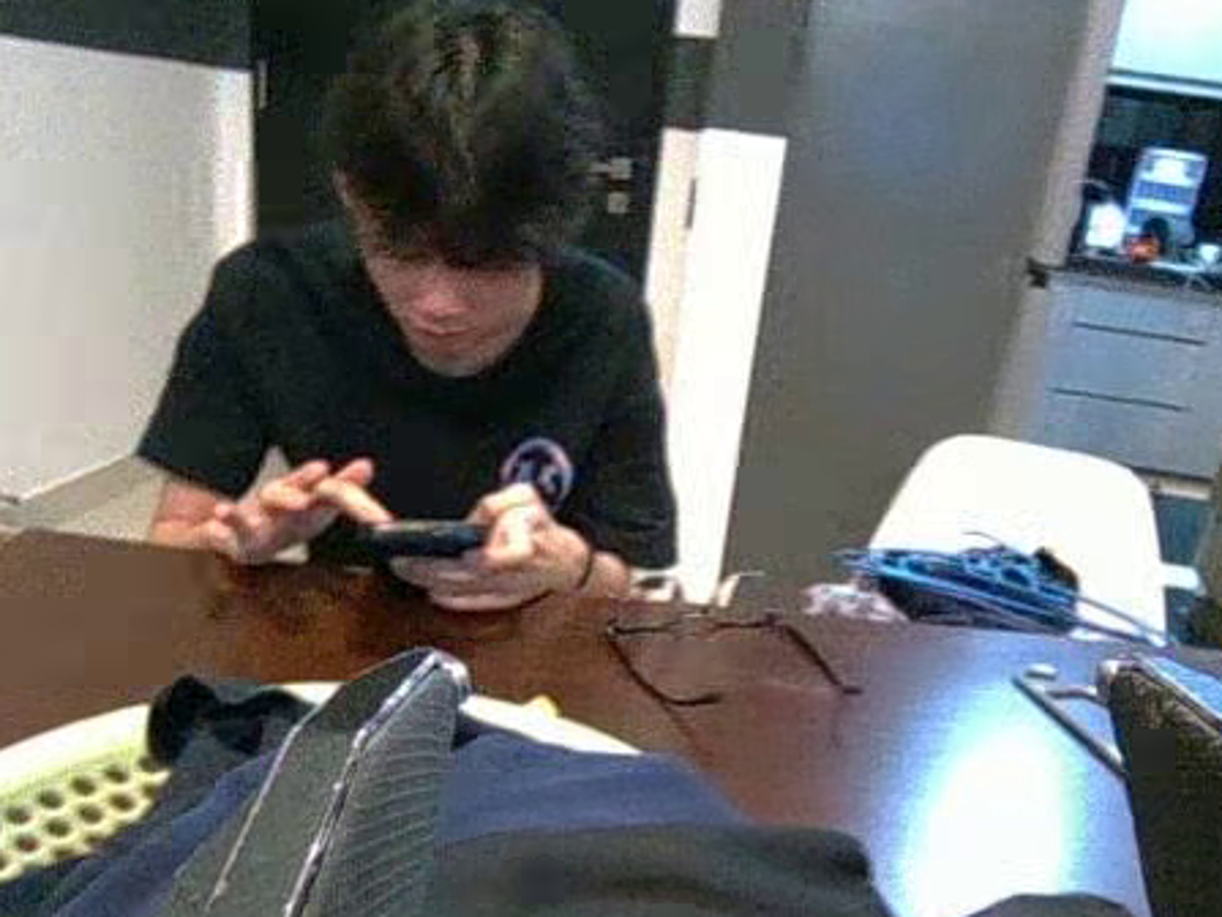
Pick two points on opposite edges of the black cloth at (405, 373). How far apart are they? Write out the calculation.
Physical size ≈ 39.6 cm
Edges: (184, 335), (665, 419)
Size in the image = sqrt((665 - 184)^2 + (419 - 335)^2) = 488 px
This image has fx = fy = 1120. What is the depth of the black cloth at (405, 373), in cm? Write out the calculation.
Distance = focal length * physical size / size in the image = 1120 * 39.6 / 488 = 90.9 cm
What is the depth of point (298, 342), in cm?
87.3
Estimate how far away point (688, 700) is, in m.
0.657
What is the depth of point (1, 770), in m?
0.370
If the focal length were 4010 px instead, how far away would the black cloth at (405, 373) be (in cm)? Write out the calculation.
Distance = focal length * physical size / size in the image = 4010 * 39.6 / 488 = 325.4 cm
